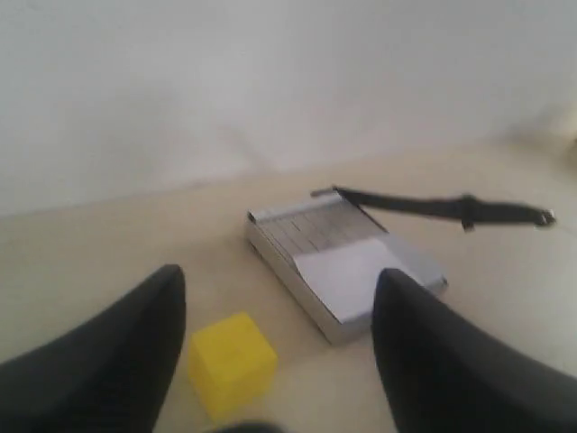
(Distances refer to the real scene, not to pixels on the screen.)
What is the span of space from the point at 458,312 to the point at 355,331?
171 millimetres

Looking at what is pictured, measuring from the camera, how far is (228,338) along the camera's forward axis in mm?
421

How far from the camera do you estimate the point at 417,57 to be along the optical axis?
2.670 ft

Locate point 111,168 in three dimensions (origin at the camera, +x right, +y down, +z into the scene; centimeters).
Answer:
(-24.5, -4.1, 62.6)

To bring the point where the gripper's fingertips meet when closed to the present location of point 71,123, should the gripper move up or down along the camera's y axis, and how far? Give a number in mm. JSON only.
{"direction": "up", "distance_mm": 123}

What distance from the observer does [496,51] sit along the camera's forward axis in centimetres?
92.6

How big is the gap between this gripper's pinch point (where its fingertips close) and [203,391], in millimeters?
344

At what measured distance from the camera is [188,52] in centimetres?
58.5

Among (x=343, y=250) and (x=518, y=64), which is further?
(x=518, y=64)

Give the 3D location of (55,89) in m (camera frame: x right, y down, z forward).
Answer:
(-0.273, -0.129, 0.528)

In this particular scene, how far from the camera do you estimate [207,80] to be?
62.3cm

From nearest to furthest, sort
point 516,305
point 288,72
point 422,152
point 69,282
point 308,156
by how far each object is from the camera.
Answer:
point 69,282
point 516,305
point 288,72
point 308,156
point 422,152

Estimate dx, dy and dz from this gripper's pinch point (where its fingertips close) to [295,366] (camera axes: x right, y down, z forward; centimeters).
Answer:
(1.4, 15.5, 35.1)

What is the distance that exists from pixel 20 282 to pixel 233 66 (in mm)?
390

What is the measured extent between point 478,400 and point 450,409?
0.01 m

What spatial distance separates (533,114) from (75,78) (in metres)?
1.13

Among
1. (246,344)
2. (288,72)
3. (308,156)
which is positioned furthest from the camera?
(308,156)

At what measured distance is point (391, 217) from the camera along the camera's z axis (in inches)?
29.16

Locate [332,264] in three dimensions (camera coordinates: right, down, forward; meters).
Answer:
(0.065, 0.088, 0.562)

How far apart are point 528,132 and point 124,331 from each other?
136.6 centimetres

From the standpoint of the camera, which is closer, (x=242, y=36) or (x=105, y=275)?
(x=105, y=275)

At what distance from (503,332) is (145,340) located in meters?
0.59

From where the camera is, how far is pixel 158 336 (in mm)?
94

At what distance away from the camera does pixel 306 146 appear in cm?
80.3

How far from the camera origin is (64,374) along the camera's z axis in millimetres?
63

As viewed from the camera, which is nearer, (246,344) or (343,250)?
(246,344)

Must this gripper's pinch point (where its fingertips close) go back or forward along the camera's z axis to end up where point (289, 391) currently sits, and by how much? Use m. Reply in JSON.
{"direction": "forward", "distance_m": 0.328}
